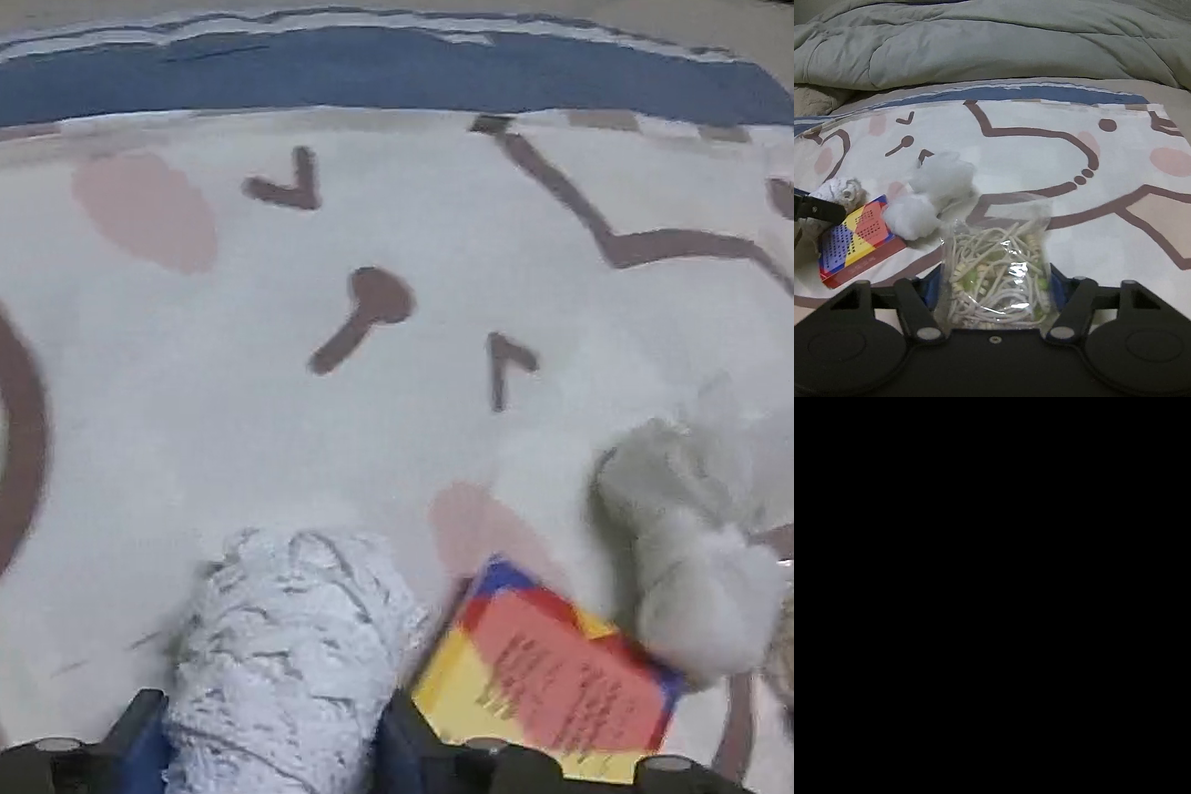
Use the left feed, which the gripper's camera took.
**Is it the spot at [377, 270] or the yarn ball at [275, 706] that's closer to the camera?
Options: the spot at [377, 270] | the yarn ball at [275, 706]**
the yarn ball at [275, 706]

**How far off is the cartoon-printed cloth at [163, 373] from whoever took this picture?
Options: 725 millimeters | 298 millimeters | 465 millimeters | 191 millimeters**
191 millimeters

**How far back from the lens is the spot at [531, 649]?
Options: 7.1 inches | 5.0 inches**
7.1 inches

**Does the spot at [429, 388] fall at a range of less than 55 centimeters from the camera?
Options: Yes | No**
Yes

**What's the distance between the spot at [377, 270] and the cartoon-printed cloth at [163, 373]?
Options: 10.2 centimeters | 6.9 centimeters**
6.9 centimeters

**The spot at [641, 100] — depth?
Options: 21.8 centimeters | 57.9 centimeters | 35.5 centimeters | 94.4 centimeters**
35.5 centimeters

